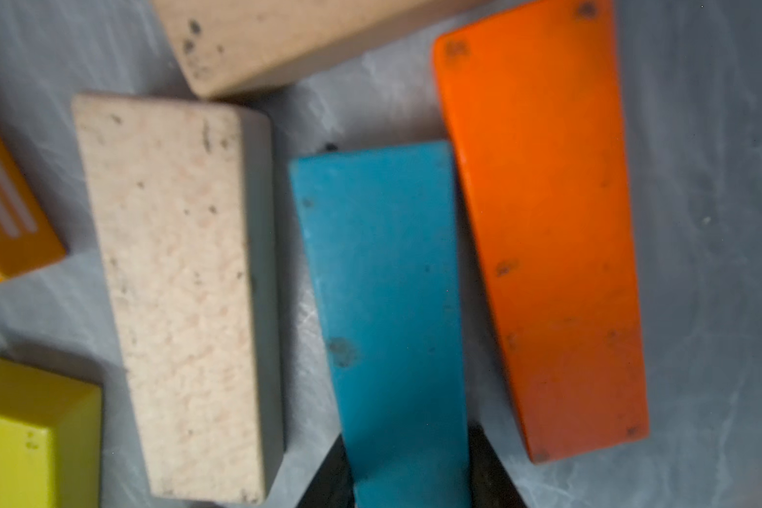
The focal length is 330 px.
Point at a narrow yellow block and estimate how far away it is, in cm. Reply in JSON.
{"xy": [28, 414], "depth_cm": 8.0}
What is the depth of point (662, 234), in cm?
7.9
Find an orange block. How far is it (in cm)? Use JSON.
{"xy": [574, 387], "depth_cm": 7.4}
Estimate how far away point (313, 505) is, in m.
0.069
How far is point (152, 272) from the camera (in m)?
0.068
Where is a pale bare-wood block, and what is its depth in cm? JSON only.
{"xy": [175, 158], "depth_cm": 6.1}
